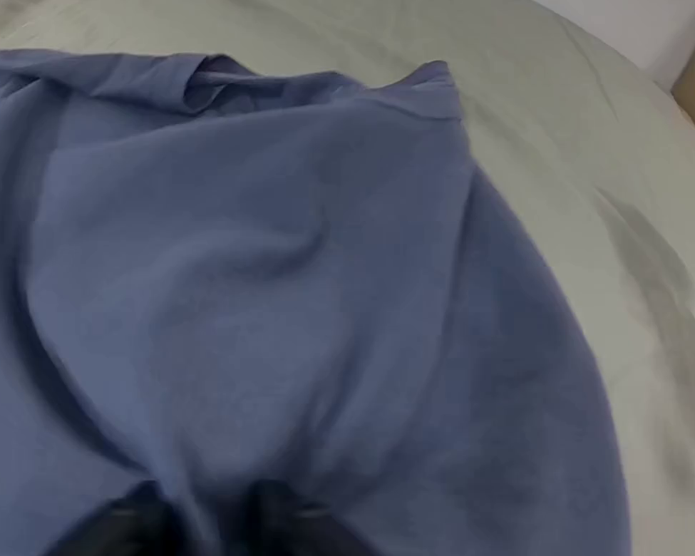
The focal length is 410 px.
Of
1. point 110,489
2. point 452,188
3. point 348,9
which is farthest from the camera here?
point 348,9

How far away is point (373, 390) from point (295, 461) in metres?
0.036

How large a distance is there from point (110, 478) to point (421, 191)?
16.5 centimetres

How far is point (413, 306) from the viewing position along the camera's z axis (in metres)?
0.154

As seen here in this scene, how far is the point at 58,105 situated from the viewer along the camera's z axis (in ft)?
0.561

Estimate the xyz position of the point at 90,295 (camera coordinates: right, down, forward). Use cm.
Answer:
(-8.7, 0.5, 11.9)

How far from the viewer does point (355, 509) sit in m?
0.124

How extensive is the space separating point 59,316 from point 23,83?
17.2 cm

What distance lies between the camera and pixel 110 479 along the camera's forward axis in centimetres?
9.7

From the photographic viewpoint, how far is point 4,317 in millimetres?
108

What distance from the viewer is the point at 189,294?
0.405 feet

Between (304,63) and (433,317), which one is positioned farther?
(304,63)

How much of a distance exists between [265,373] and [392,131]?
12.6 centimetres

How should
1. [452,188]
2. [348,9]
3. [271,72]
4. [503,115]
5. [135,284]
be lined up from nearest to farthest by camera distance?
[135,284], [452,188], [271,72], [503,115], [348,9]

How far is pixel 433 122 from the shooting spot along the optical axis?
0.203 m

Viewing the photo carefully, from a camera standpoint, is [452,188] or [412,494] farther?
[452,188]

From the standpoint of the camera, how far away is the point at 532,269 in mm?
182

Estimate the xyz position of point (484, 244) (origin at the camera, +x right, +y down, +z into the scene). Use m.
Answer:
(0.065, -0.016, 0.188)

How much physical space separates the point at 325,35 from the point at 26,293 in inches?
11.10

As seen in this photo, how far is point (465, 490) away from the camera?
0.447ft

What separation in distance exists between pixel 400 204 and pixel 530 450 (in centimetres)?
11.2

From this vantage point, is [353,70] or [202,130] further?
[353,70]

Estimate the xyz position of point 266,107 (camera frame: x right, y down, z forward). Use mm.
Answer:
(-38, -91, 203)
